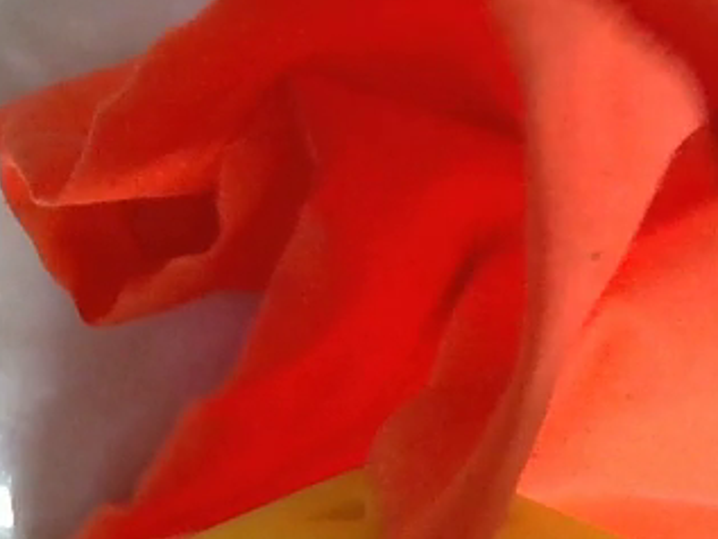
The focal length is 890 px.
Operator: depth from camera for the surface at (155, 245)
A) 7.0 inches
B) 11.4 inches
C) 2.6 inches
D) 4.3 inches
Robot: A) 7.0 inches
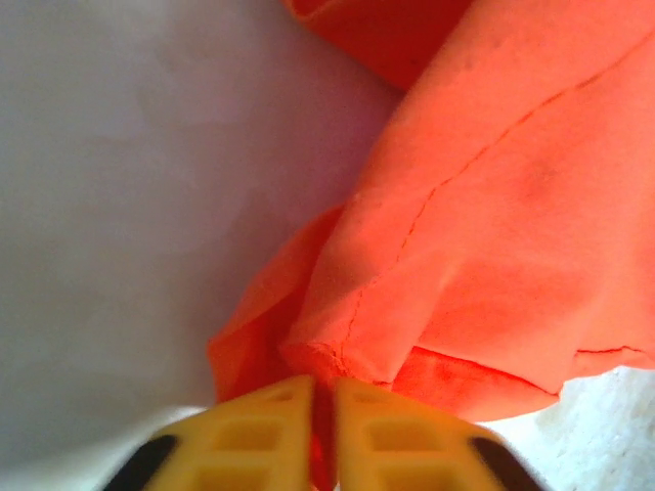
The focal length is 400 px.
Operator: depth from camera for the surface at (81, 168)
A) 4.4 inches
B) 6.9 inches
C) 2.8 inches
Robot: C) 2.8 inches
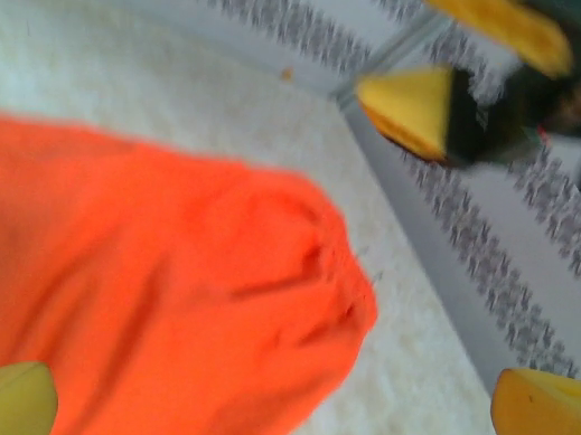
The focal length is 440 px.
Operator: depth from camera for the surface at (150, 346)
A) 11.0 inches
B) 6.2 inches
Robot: A) 11.0 inches
